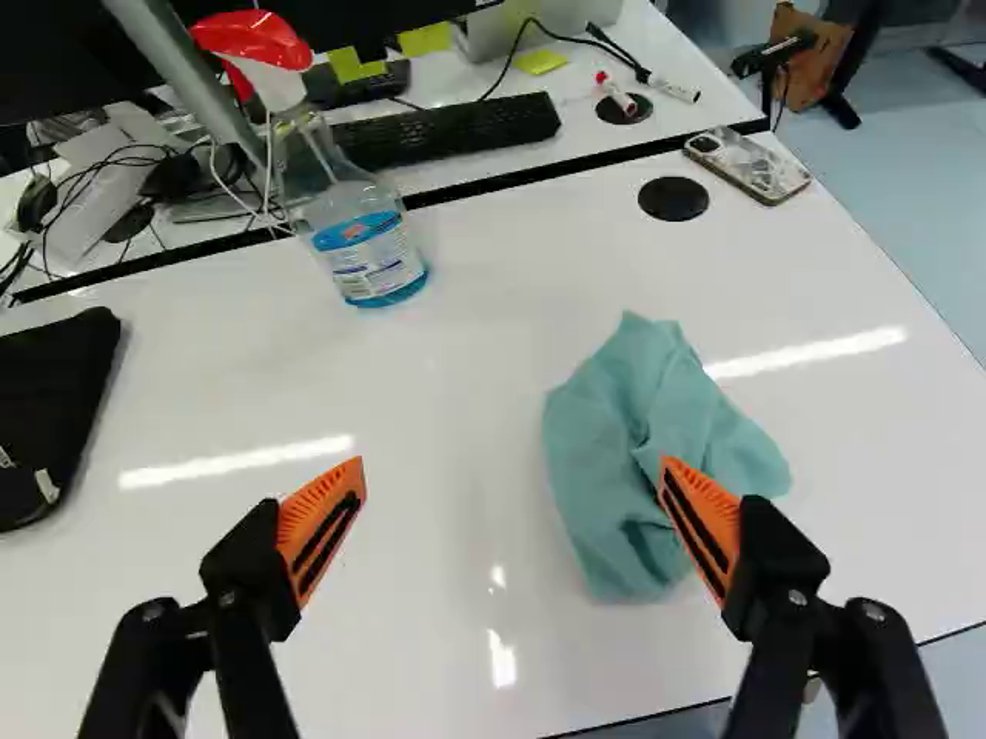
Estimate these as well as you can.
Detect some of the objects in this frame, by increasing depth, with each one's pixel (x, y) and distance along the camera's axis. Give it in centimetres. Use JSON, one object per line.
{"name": "teal cloth", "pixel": [646, 396], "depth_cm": 31.6}
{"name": "clear spray bottle", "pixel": [356, 225], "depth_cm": 36.1}
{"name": "smartphone", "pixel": [771, 177], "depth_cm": 47.5}
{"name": "yellow sticky note", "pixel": [345, 62], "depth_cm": 54.1}
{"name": "yellow sticky note", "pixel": [438, 36], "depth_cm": 54.8}
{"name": "black keyboard", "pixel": [376, 143], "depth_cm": 56.2}
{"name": "red and white marker", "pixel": [618, 96], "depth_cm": 57.5}
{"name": "yellow sticky note", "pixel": [538, 62], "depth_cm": 67.5}
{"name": "brown cardboard box", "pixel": [811, 71], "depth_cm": 157.1}

